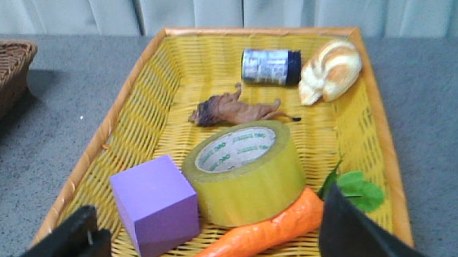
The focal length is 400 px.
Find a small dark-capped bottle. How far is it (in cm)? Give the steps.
Pixel: (269, 68)
Opposite edges: (241, 66), (300, 68)
Size in pixels = √((300 - 241)² + (68 - 66)²) = 59 px
Real size ≈ 8.0 cm
Depth = focal length × real size / size in pixels = 400 × 8.0 / 59 = 54.2 cm
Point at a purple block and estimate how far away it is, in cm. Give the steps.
Pixel: (155, 206)
Opposite edges: (138, 164), (178, 245)
Size in pixels = √((178 - 138)² + (245 - 164)²) = 90 px
Real size ≈ 7.9 cm
Depth = focal length × real size / size in pixels = 400 × 7.9 / 90 = 35.1 cm
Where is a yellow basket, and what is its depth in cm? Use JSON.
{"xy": [149, 74], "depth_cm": 52.8}
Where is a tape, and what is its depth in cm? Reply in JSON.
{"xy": [244, 171], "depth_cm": 33.5}
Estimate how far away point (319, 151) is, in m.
0.464
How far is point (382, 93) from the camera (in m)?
0.558
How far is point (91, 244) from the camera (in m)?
0.102
